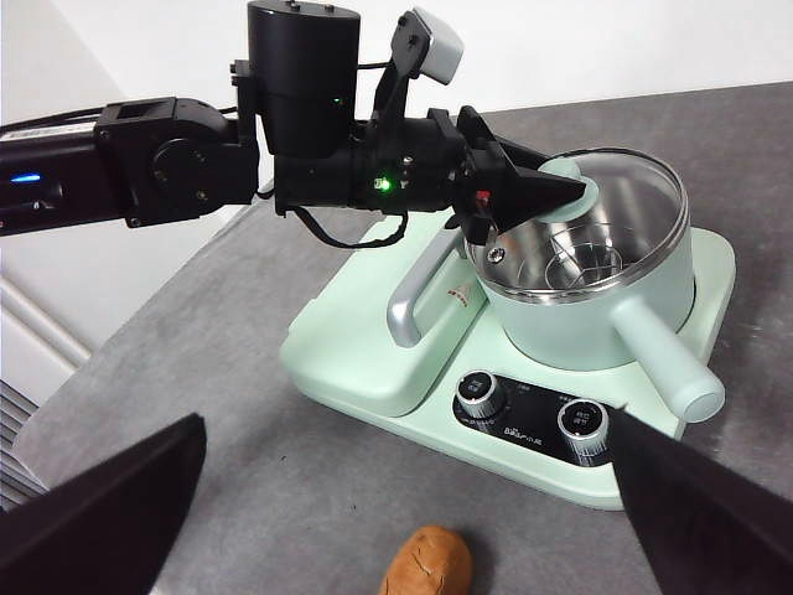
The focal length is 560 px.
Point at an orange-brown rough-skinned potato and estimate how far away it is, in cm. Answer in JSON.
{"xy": [430, 564], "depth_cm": 37.5}
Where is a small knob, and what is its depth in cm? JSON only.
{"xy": [480, 396], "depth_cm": 42.3}
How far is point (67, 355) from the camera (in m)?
1.426
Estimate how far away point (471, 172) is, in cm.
34.4
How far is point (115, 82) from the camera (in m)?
1.365
